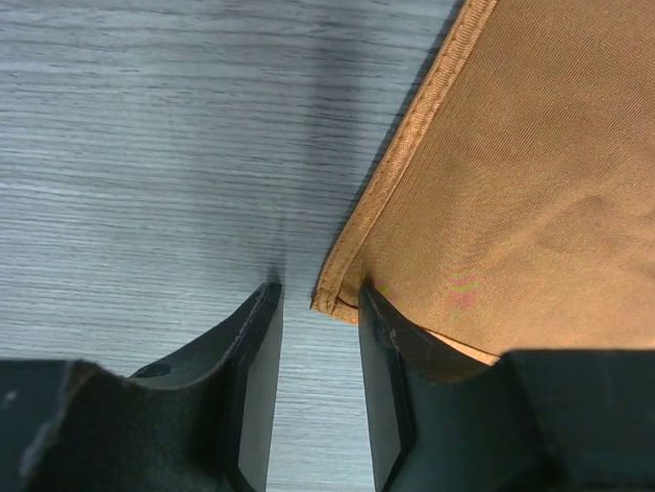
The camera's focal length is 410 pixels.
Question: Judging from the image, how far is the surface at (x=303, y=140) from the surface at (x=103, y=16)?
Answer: 58mm

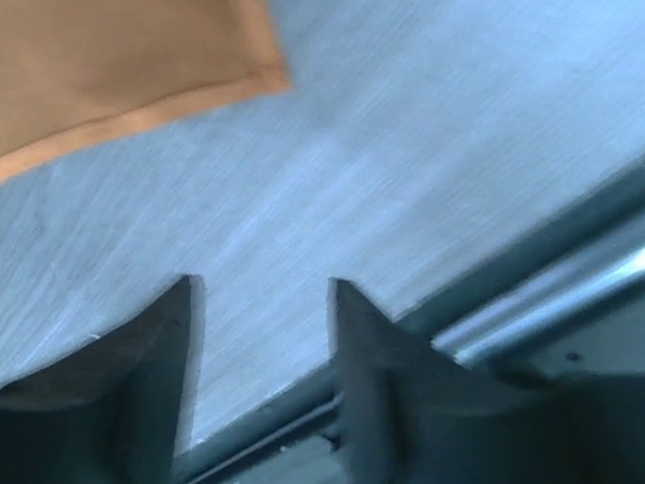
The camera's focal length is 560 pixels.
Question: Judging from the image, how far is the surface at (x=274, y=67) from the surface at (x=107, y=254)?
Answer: 113mm

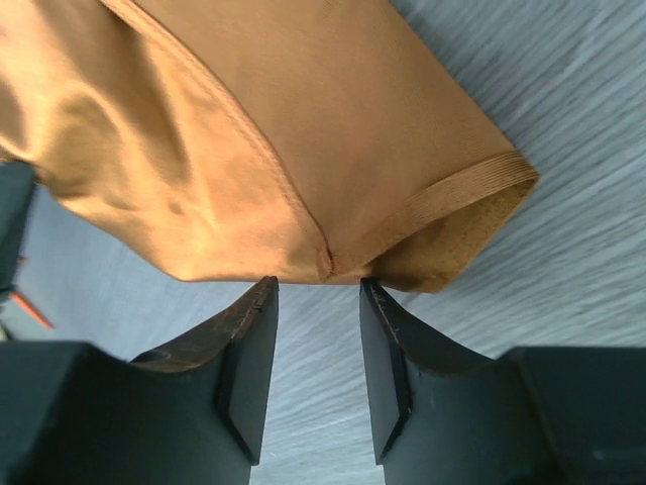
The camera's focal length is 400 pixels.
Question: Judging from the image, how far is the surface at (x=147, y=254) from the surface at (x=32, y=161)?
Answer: 64mm

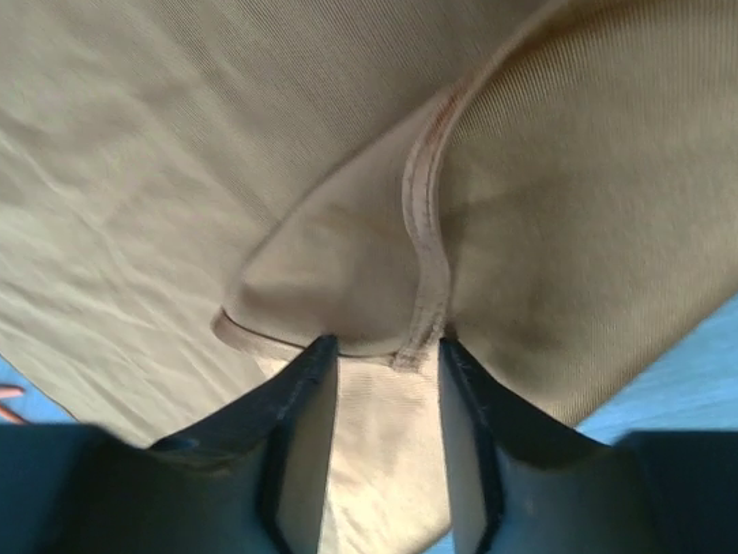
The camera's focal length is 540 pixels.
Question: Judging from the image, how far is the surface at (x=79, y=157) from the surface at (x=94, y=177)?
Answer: 8mm

